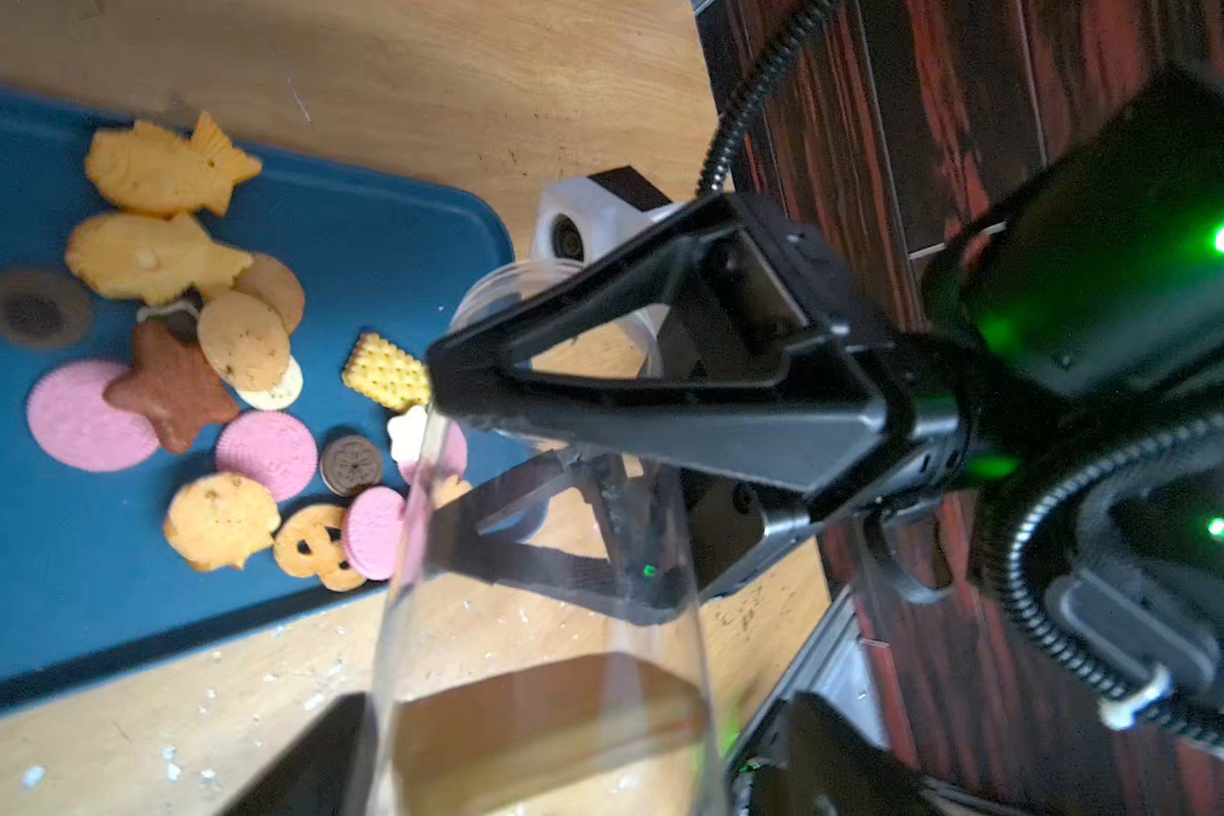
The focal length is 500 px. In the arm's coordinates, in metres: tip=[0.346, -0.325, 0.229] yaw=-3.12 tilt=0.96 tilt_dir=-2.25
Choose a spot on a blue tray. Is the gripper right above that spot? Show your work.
Blue tray: pixel (18, 584)
Going straight down, the gripper lands at: (571, 718)
Error right in the image ~ -0.094 m
Error up in the image ~ 0.018 m
Image right, in the arm's axes = (cos(yaw), sin(yaw)) = (cos(-3.12), sin(-3.12)) = (-1.000, -0.022)
Image up, in the arm's axes = (-sin(yaw), cos(yaw)) = (0.022, -1.000)
Move = error right * image right + error up * image up = -0.094 * (-1.000, -0.022) + 0.018 * (0.022, -1.000) = (0.094, -0.016) m
Goal = tip + move = (0.346, -0.325) + (0.094, -0.016) = (0.440, -0.341) m
Distance to move = sqrt(0.094**2 + (-0.016)**2) = 0.095 m
Lined up (within 0.02 m)? 0.095 >= 0.02, so no
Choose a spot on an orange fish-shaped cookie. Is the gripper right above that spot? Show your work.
Orange fish-shaped cookie: pixel (161, 174)
Going straight down, the gripper lands at: (571, 718)
Error right in the image ~ -0.073 m
Error up in the image ~ 0.181 m
Image right, in the arm's axes = (cos(yaw), sin(yaw)) = (cos(-3.12), sin(-3.12)) = (-1.000, -0.022)
Image up, in the arm's axes = (-sin(yaw), cos(yaw)) = (0.022, -1.000)
Move = error right * image right + error up * image up = -0.073 * (-1.000, -0.022) + 0.181 * (0.022, -1.000) = (0.077, -0.179) m
Goal = tip + move = (0.346, -0.325) + (0.077, -0.179) = (0.423, -0.504) m
Distance to move = sqrt(0.077**2 + (-0.179)**2) = 0.195 m
Lined up (within 0.02 m)? 0.195 >= 0.02, so no
